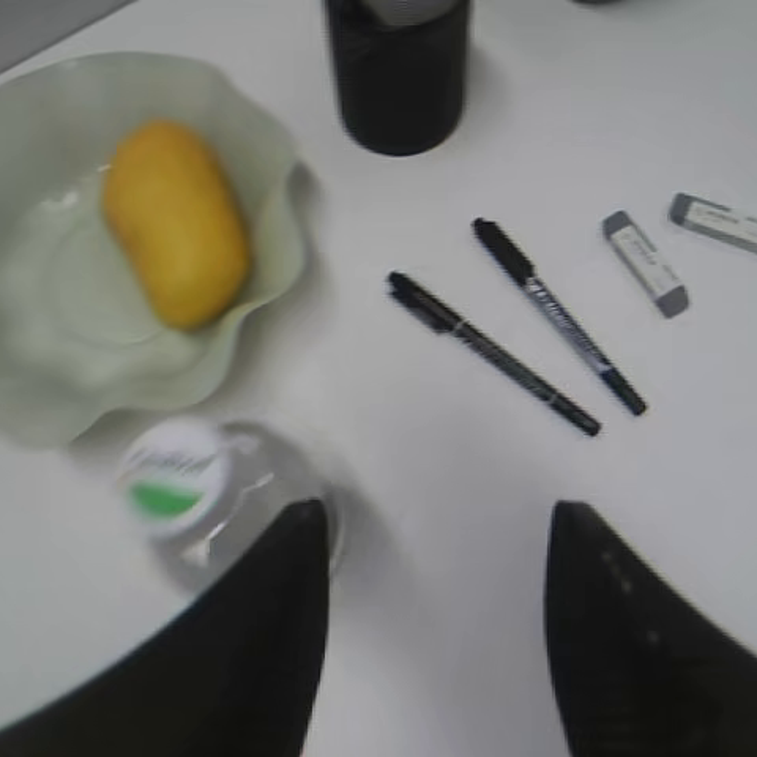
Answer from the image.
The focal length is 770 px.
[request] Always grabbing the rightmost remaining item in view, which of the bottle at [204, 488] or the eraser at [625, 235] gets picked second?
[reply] The bottle.
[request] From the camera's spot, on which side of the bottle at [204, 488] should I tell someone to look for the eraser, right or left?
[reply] Right.
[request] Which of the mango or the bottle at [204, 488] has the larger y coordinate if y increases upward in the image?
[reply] The mango.
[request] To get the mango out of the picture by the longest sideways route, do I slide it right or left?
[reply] Right.
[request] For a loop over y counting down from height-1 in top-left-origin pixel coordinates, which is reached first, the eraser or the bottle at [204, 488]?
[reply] The bottle.
